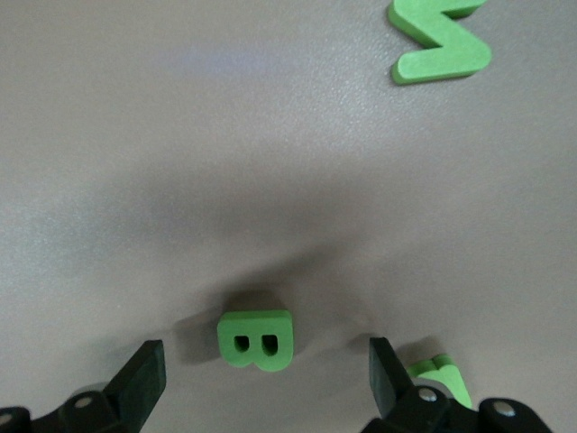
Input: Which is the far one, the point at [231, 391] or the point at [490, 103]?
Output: point at [231, 391]
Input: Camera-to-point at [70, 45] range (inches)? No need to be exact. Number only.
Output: 5
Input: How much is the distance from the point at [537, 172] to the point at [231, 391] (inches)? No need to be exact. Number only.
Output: 6
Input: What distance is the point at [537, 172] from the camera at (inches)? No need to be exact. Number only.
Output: 5
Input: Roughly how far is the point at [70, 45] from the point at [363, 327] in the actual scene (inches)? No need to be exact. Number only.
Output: 6
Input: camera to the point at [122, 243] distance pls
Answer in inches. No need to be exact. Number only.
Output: 6
